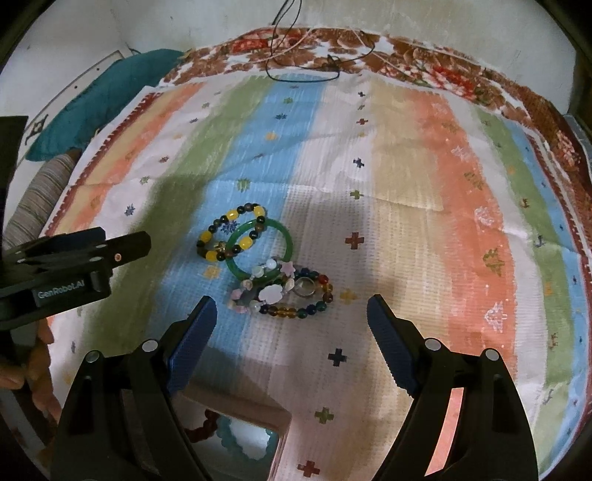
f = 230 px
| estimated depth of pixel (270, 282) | 0.214 meters. |
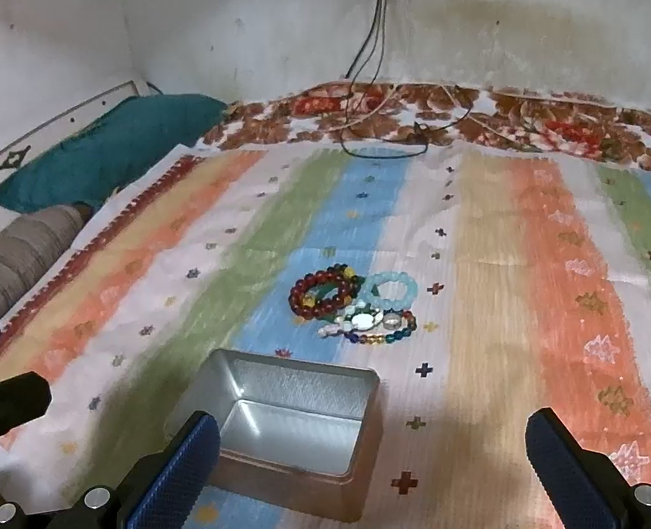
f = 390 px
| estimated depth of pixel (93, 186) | 0.777 meters. |
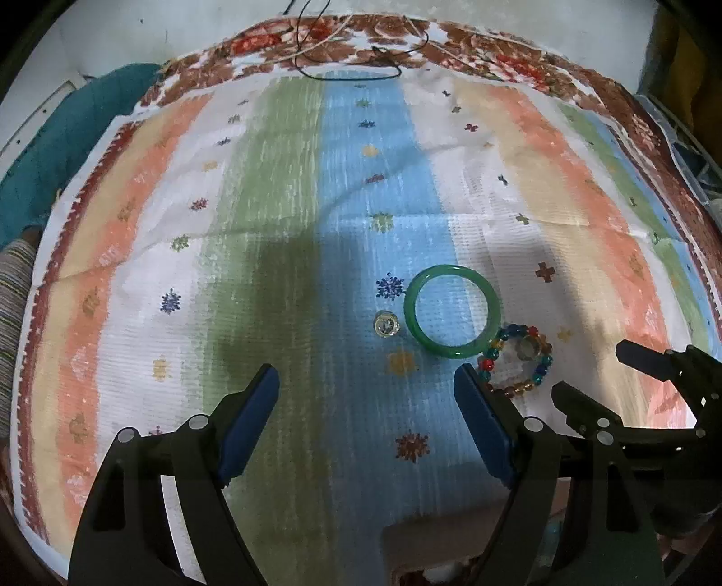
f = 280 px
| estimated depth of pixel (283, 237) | 0.226 meters. |
